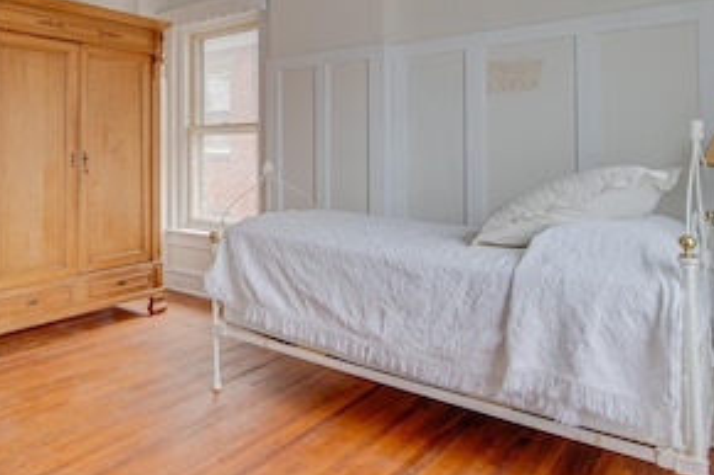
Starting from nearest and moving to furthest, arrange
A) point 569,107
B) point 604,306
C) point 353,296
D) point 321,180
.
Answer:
point 604,306
point 353,296
point 569,107
point 321,180

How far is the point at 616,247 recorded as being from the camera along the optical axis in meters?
2.28

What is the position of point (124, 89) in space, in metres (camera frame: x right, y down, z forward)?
(-1.71, -1.09, 3.83)

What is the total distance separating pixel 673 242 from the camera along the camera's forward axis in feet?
7.52

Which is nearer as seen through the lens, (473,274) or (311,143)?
(473,274)

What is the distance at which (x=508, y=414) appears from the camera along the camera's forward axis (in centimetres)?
248

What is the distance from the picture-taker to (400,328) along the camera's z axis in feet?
8.41

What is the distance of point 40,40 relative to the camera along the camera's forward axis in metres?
3.15

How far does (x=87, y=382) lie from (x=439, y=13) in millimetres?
3013

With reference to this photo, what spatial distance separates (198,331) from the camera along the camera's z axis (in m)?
3.97

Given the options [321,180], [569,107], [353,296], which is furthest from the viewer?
[321,180]

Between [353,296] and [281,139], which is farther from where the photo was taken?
[281,139]

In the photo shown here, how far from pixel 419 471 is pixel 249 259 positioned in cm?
113

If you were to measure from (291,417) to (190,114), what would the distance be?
2.89 meters

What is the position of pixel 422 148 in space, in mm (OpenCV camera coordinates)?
(357, -579, 3782)

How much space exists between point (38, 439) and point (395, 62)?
295 centimetres

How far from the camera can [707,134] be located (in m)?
3.17

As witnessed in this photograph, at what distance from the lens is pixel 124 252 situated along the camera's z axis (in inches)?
158

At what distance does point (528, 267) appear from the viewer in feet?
7.54

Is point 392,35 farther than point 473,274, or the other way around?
point 392,35

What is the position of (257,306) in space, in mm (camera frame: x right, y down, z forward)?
(-525, 337, 2913)

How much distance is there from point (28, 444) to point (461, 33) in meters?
3.21

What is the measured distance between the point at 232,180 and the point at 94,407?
7.89ft
